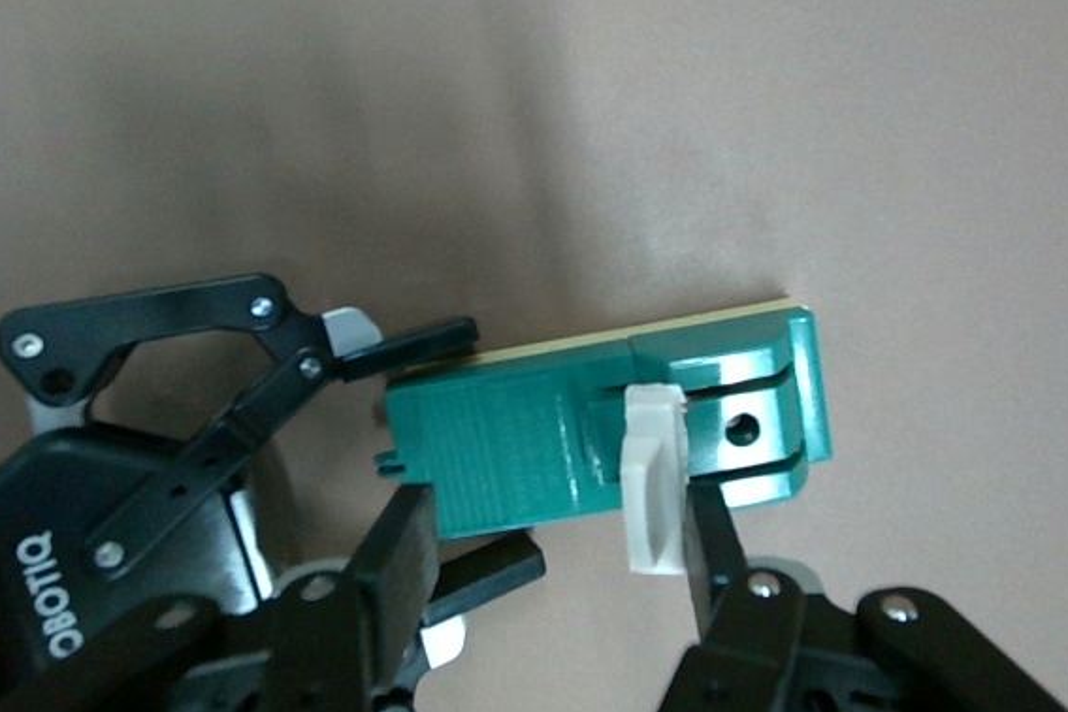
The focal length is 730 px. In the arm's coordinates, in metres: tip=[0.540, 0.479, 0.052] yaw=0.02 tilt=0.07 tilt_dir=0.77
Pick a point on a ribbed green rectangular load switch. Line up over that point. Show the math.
Ribbed green rectangular load switch: pixel (515, 430)
Where the gripper would land: (554, 477)
Error right in the picture ≈ -0.011 m
Error up in the picture ≈ 0.013 m
Picture right, in the arm's axes = (cos(yaw), sin(yaw)) = (cos(0.02), sin(0.02)) = (1.000, 0.020)
Picture up, in the arm's axes = (-sin(yaw), cos(yaw)) = (-0.020, 1.000)
Move = error right * picture right + error up * picture up = -0.011 * (1.000, 0.020) + 0.013 * (-0.020, 1.000) = (-0.011, 0.013) m
New position = tip + move = (0.540, 0.479) + (-0.011, 0.013) = (0.529, 0.492) m
Length of the move = sqrt((-0.011)^2 + 0.013^2) = 0.017 m
Lined up before moving (within 0.02 m)? 0.017 < 0.02, so yes
